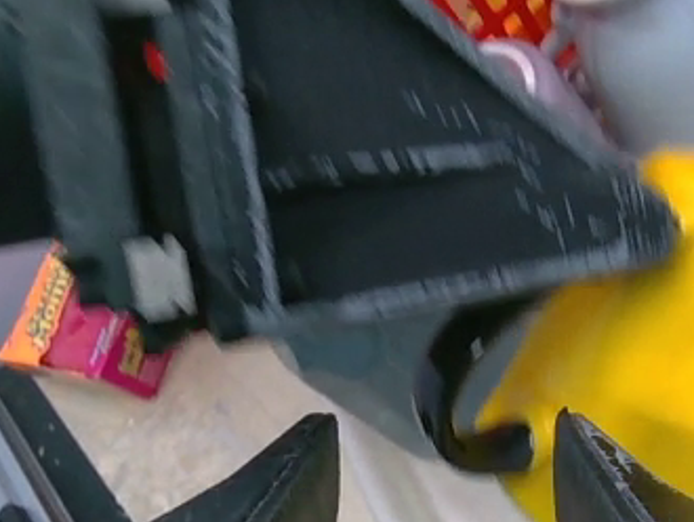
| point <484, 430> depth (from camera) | 17 centimetres |
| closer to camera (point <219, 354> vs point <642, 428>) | point <642, 428> |
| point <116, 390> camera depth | 55 centimetres |
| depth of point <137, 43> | 13 centimetres |
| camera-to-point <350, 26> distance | 14 centimetres |
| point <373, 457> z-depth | 38 centimetres |
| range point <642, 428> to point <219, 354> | 37 centimetres |
